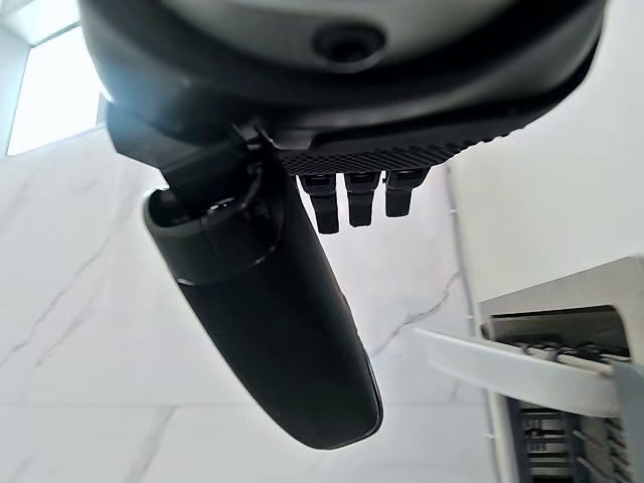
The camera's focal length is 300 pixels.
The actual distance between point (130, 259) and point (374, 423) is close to 87 centimeters.
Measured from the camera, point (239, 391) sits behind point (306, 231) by 55 centimeters.
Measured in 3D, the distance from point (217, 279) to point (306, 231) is 2 centimeters.
